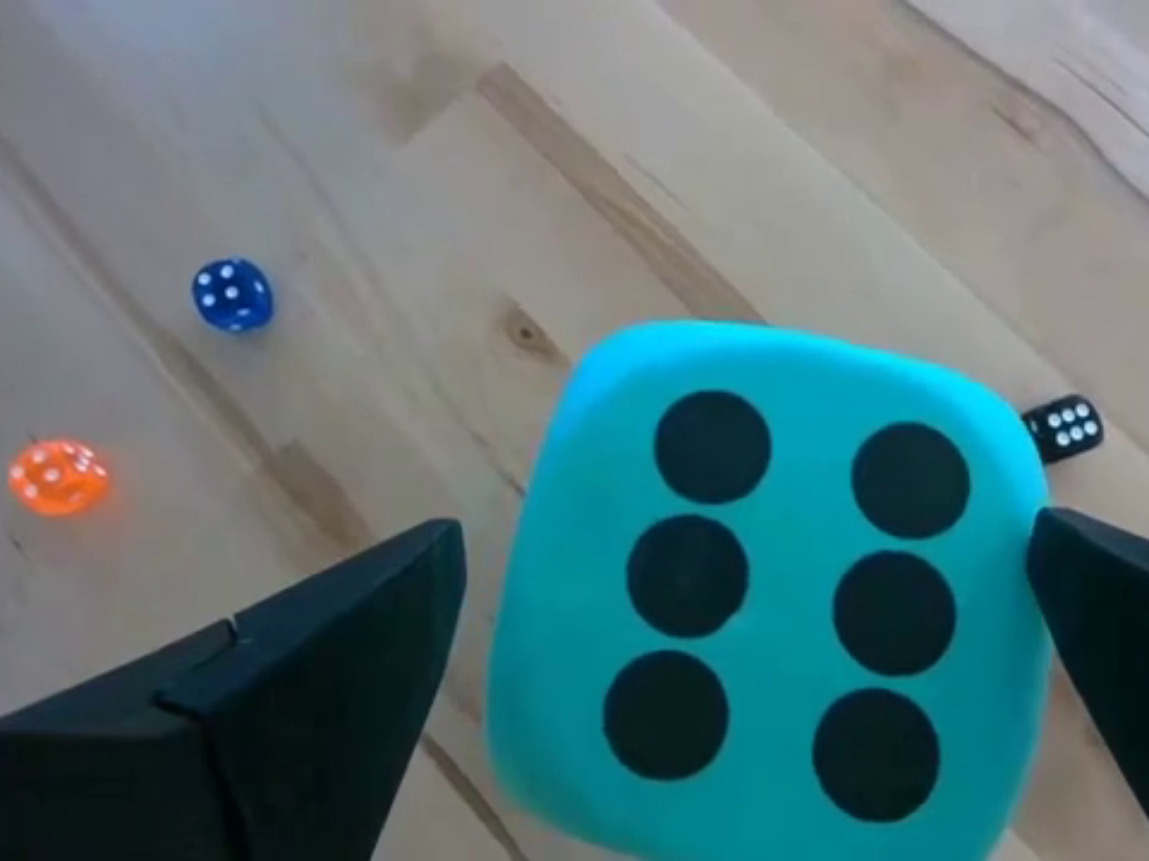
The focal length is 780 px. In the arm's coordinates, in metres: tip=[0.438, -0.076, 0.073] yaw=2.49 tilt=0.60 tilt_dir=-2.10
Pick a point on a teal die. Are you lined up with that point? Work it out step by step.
Teal die: at (767, 596)
Going straight down, the gripper lands at: (768, 559)
Gap right in the image ≈ 0.000 m
Gap up in the image ≈ -0.005 m
Image right, in the arm's axes = (cos(yaw), sin(yaw)) = (cos(2.49), sin(2.49)) = (-0.795, 0.606)
Image up, in the arm's axes = (-sin(yaw), cos(yaw)) = (-0.606, -0.795)
Move = gap right × image right + gap up × image up = 0.000 × (-0.795, 0.606) + (-0.005) × (-0.606, -0.795) = (0.003, 0.004) m
New position = tip + move = (0.438, -0.076) + (0.003, 0.004) = (0.441, -0.072) m
Length of the move = √(0.003² + 0.004²) = 0.005 m
Lined up (within 0.02 m)? 0.005 < 0.02, so yes
